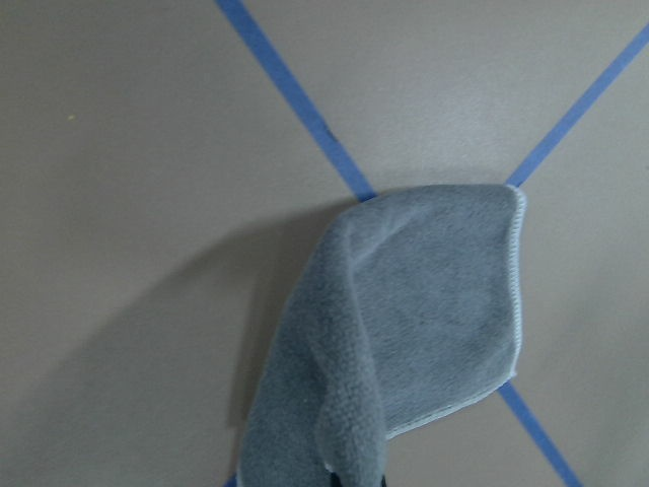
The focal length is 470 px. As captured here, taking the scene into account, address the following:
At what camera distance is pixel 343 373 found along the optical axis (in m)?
0.17

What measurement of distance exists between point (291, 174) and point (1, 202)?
0.12 metres

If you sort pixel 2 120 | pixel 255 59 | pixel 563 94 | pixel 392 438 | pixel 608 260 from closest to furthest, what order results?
pixel 2 120 < pixel 255 59 < pixel 392 438 < pixel 563 94 < pixel 608 260

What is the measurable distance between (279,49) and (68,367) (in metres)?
0.17

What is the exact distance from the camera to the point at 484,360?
0.894 ft

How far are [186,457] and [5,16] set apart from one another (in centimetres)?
19.3

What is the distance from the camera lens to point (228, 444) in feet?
0.72

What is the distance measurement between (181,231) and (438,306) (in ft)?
0.46

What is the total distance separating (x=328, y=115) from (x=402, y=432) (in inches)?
6.80

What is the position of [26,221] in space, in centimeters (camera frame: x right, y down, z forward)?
(-11.5, -0.9, 18.2)

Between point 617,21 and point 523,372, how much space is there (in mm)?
235

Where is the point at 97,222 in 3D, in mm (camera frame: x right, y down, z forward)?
(-92, -9, 192)

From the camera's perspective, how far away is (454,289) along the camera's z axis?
262 mm

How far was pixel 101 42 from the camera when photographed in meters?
0.19

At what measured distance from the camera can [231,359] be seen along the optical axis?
218mm

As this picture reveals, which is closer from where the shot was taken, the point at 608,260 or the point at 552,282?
the point at 552,282

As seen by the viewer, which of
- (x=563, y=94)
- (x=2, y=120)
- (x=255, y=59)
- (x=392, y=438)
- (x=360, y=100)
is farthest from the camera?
(x=563, y=94)

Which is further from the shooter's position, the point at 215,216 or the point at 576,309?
the point at 576,309

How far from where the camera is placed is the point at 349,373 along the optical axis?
16.9cm

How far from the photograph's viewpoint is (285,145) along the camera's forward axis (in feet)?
0.73

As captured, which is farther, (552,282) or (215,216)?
(552,282)

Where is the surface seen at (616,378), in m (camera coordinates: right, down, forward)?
(0.206, 0.094, 0.331)

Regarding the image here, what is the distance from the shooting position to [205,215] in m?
0.21
